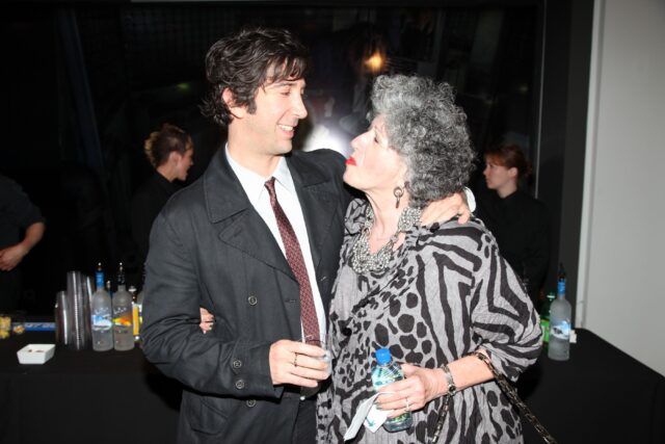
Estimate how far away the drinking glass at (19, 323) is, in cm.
300.6
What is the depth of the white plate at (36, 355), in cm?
256.2
